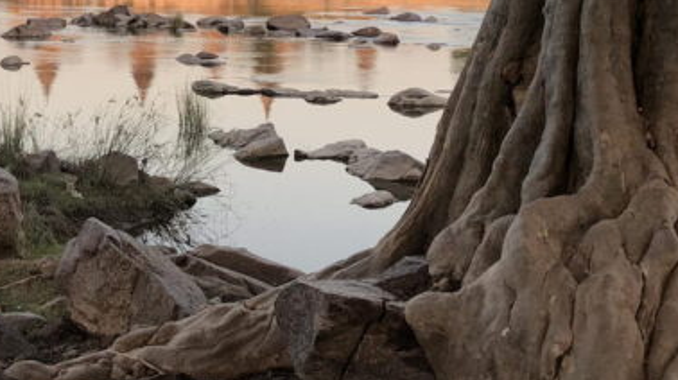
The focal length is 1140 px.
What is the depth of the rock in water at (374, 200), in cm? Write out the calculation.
Opposite edges: (351, 204), (396, 196)
Actual size ≈ 31.7 cm
Size in pixels = sqrt((396 - 351)^2 + (204 - 196)^2) = 46 px
Distance from the camera = focal length * actual size / size in pixels = 1140 * 31.7 / 46 = 785.6 cm
